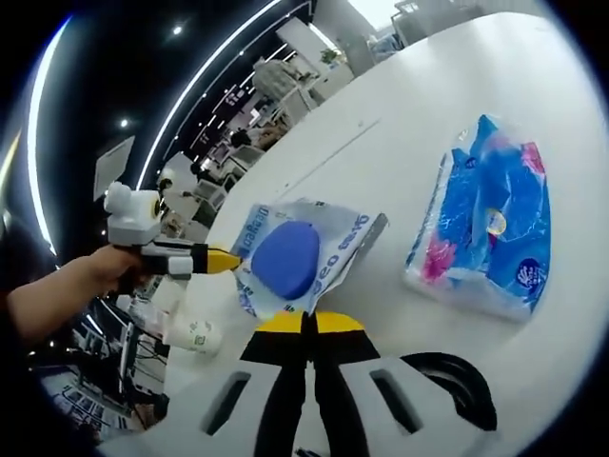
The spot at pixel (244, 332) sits 22.9 cm from the camera.
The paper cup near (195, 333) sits 22.2 cm from the camera.
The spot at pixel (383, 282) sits 14.5 cm from the camera.
